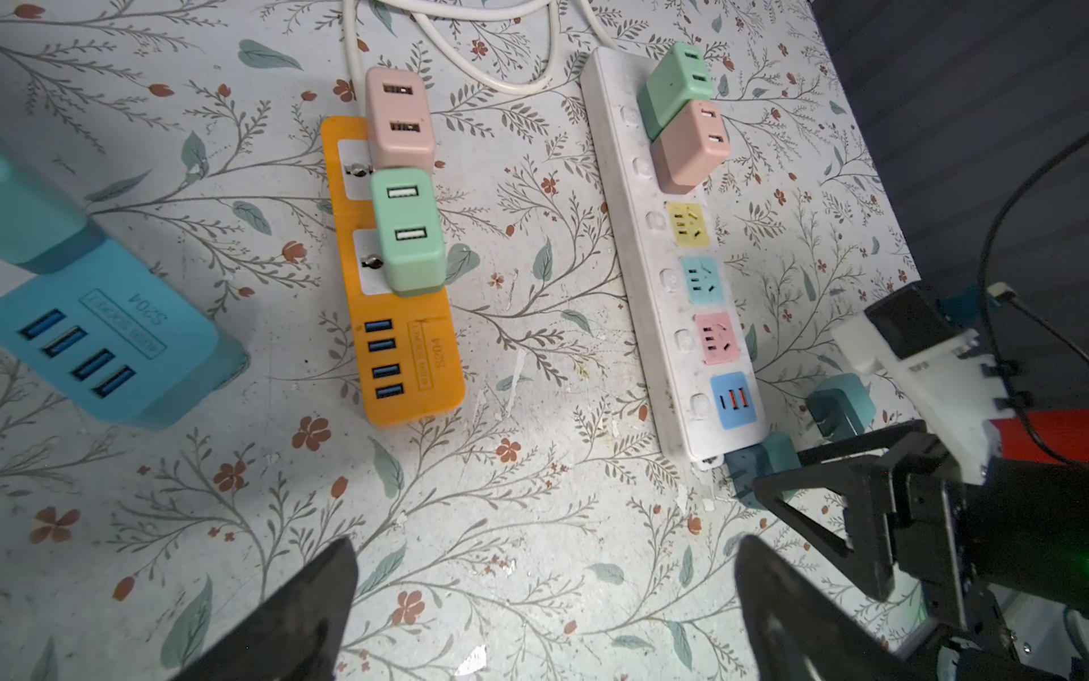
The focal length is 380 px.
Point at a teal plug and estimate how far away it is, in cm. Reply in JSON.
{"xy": [402, 192], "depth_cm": 16.5}
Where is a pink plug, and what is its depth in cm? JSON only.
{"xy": [689, 147], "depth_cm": 26.0}
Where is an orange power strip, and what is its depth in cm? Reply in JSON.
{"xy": [402, 330], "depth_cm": 19.6}
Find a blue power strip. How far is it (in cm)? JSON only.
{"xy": [96, 324], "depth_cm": 15.2}
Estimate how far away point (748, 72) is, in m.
0.429
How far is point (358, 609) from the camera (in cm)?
18.7
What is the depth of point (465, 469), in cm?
22.0
